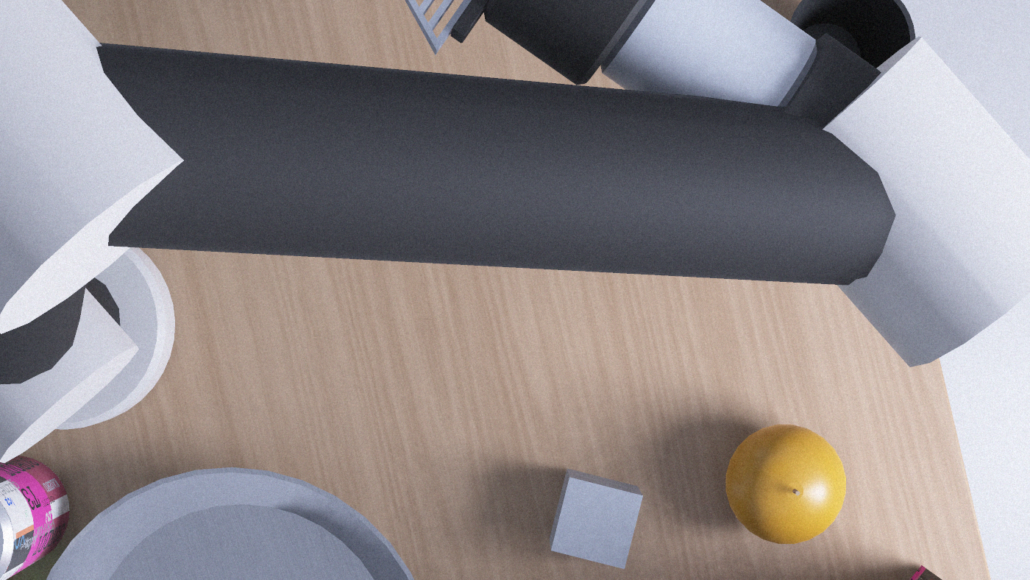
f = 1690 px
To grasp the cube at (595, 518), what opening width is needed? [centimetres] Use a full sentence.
The real width of the cube at (595, 518) is roughly 4.6 centimetres.

